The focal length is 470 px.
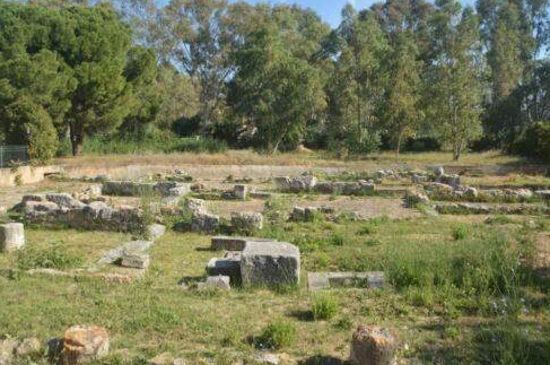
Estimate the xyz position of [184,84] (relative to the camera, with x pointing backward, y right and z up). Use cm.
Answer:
(-3996, -783, 853)

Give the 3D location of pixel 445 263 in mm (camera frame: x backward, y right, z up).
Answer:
(-6864, 2485, -1182)

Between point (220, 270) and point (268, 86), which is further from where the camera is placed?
point (268, 86)

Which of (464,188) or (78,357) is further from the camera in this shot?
(464,188)

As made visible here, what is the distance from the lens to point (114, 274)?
6875 mm

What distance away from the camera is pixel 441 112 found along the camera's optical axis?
3282cm

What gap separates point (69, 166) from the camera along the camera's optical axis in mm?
23356

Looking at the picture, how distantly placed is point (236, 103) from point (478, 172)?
20565mm

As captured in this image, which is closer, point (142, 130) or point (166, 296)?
point (166, 296)

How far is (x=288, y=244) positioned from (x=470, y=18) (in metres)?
33.8

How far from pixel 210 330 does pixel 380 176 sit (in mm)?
19140

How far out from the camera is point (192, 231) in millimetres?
10756

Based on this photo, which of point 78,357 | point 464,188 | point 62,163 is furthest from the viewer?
point 62,163

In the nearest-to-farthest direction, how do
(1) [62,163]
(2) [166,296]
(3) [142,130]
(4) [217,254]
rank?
(2) [166,296] → (4) [217,254] → (1) [62,163] → (3) [142,130]

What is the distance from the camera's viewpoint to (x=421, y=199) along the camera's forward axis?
1472cm

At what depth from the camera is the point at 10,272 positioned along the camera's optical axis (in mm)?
6901

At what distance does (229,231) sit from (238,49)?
109 ft

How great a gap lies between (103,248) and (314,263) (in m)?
4.17

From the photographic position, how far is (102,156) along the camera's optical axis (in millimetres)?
27849

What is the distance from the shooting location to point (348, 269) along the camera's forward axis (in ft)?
25.4

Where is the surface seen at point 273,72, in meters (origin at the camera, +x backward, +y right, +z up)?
(-35.21, -0.09, 8.36)

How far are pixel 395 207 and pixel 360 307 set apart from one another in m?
9.03

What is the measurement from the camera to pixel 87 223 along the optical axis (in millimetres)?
10751
